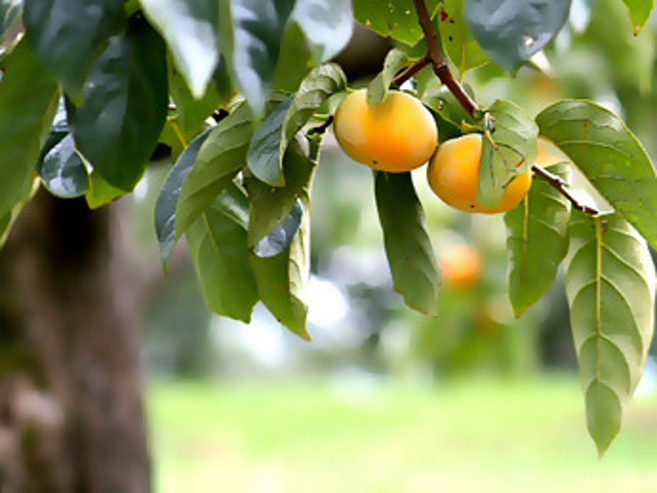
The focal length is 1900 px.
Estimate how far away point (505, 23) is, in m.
1.06
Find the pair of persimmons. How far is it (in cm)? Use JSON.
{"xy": [418, 147], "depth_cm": 117.8}
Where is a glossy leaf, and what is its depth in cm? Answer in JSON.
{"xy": [610, 316], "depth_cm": 129.9}
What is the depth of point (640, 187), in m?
1.24
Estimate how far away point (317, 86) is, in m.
1.18
